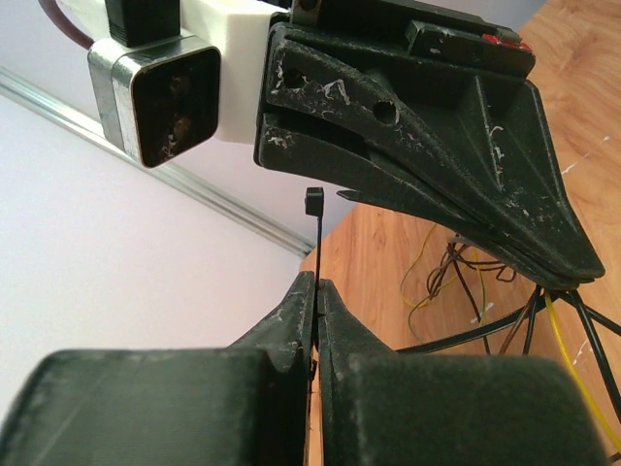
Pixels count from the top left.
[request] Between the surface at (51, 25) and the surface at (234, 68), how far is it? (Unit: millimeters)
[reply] about 738 millimeters
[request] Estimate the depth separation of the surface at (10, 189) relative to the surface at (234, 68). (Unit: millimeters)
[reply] about 474 millimeters
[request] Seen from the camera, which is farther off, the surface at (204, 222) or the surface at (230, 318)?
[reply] the surface at (204, 222)
